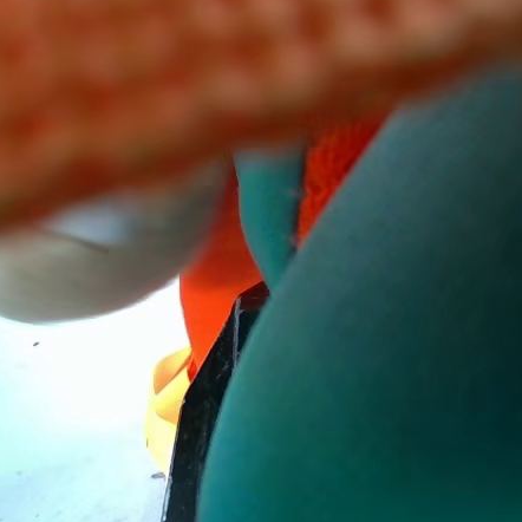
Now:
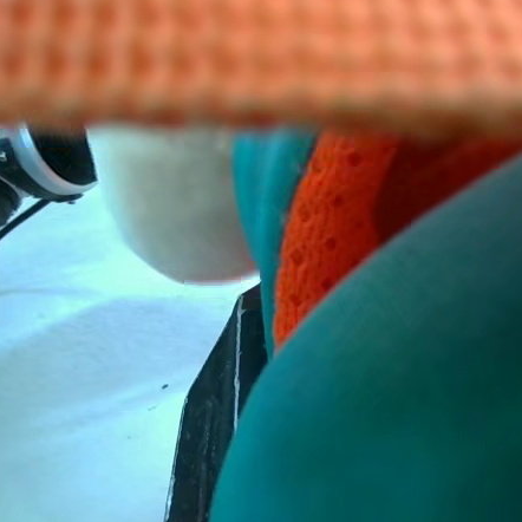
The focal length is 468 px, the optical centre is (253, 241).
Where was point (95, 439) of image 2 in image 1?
out of view
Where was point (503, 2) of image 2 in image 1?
out of view
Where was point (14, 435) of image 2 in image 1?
out of view
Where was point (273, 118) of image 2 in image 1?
moved
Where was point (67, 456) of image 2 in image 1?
out of view
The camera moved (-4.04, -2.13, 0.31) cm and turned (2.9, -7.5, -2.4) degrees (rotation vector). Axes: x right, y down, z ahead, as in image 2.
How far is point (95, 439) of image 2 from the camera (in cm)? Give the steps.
Same point in image 1: out of view, so can't triangulate
Depth: about 25.6 cm
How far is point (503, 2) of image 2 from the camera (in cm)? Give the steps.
Same point in image 1: out of view, so can't triangulate
Depth: about 5.5 cm
